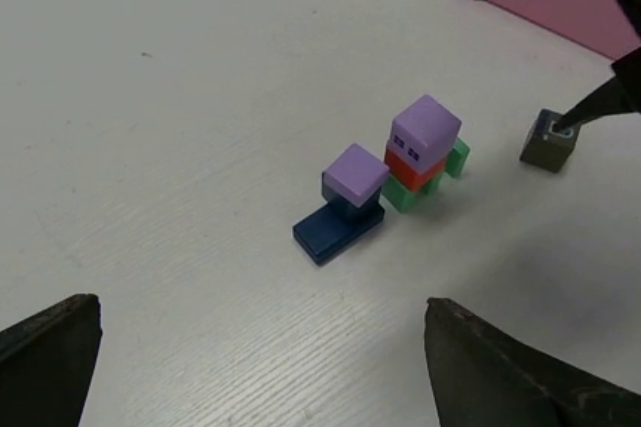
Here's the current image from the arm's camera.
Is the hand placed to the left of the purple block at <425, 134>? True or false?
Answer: True.
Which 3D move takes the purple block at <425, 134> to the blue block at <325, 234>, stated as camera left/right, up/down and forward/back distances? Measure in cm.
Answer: 5.3 cm left; 5.8 cm down; 6.0 cm forward.
